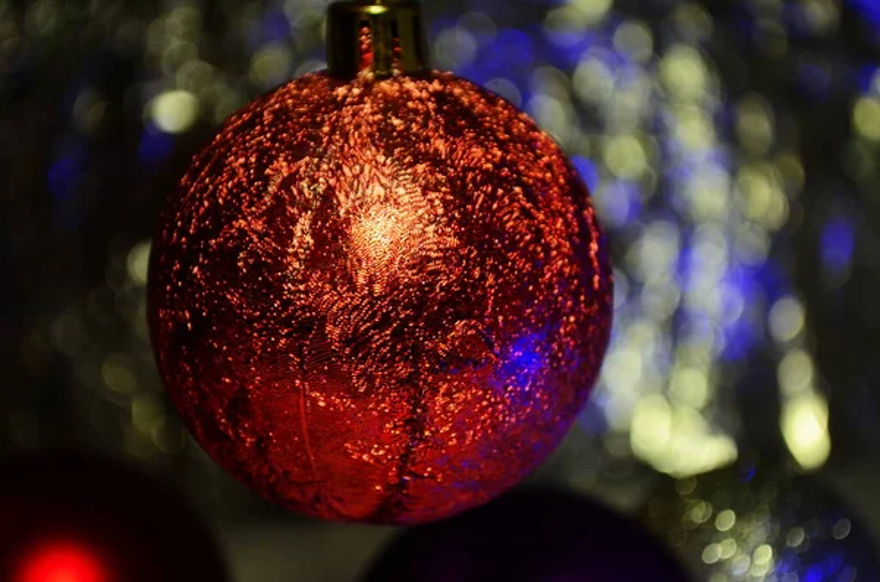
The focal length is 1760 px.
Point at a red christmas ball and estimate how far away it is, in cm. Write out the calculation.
Pixel: (379, 296)
Endpoints: (154, 327), (607, 261)
Size in pixels = √((607 − 154)² + (327 − 261)²) = 458 px
Actual size ≈ 6.0 cm
Distance from the camera = focal length × actual size / size in pixels = 1760 × 6.0 / 458 = 23.1 cm
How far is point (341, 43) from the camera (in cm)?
24.2
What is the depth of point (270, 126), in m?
0.234
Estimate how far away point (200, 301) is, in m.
0.232
